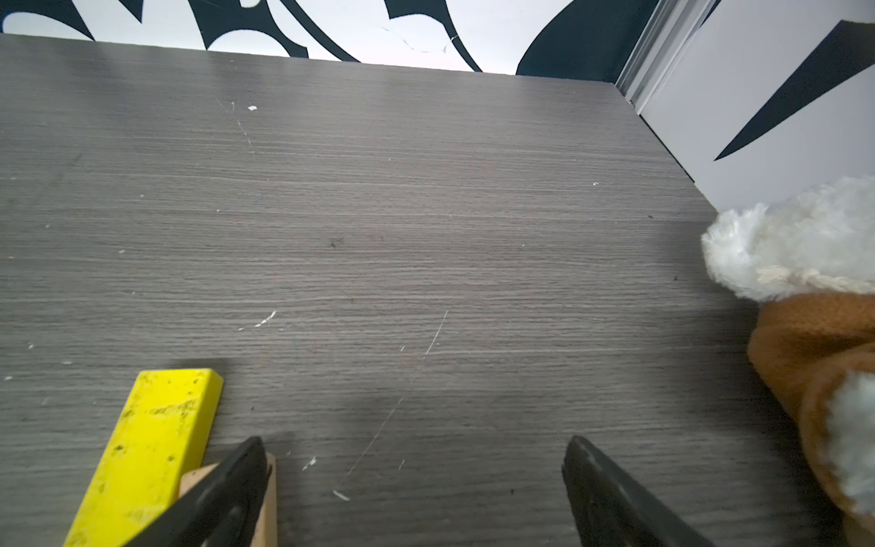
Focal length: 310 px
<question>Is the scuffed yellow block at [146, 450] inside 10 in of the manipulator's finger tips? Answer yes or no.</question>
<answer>yes</answer>
